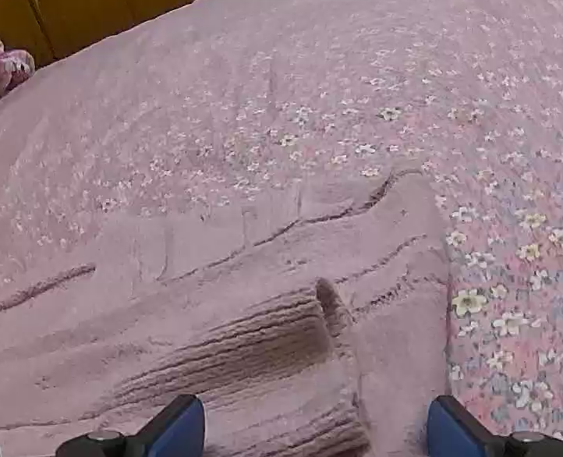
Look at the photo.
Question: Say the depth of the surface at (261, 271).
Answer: Approximately 24.7 cm.

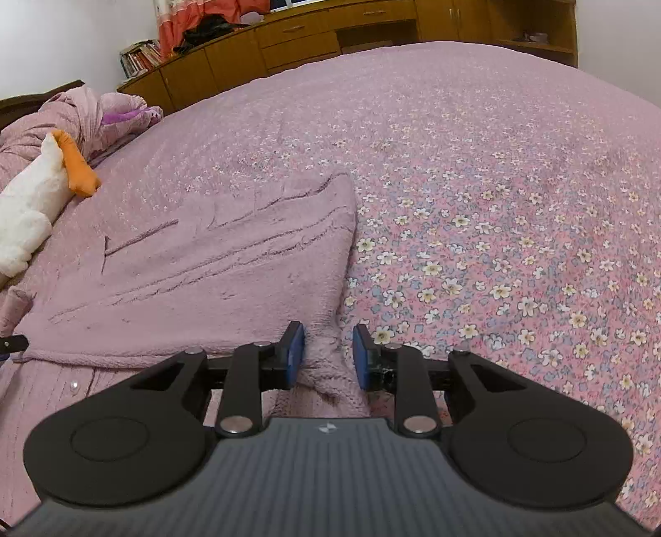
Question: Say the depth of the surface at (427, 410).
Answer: Approximately 6.1 cm.

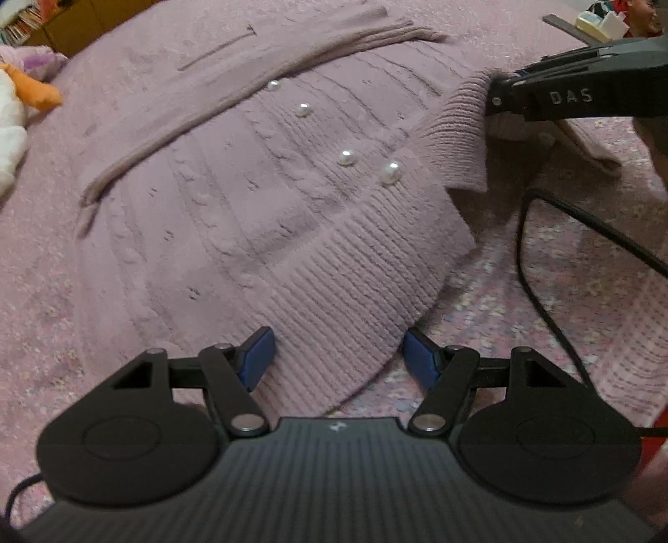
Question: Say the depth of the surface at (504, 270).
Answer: Approximately 15.8 cm.

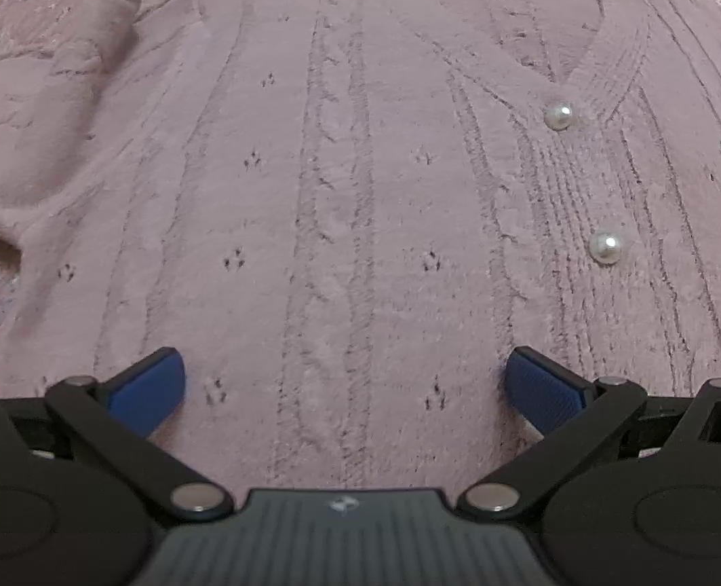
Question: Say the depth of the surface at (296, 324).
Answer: Approximately 16.8 cm.

